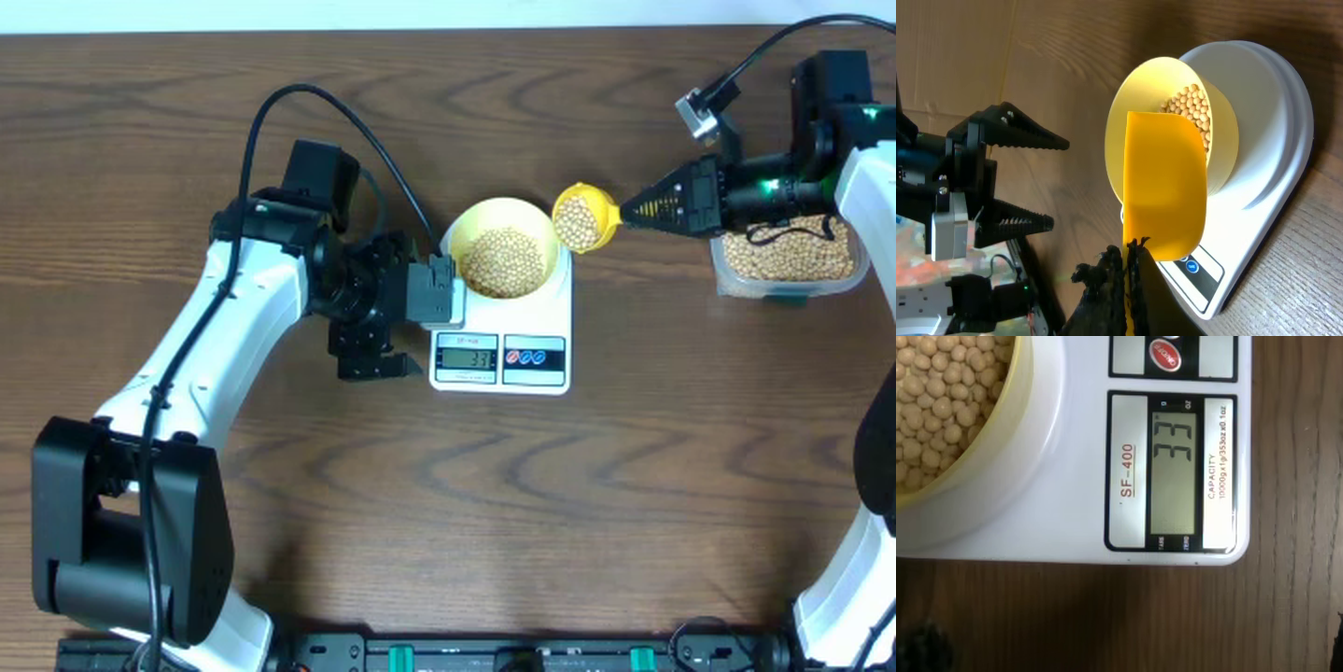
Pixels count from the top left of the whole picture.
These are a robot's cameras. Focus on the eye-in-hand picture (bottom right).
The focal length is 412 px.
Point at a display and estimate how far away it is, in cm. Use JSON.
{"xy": [1175, 472], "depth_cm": 17.5}
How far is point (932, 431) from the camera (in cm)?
14.9
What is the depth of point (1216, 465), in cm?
17.5
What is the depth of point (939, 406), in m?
0.148
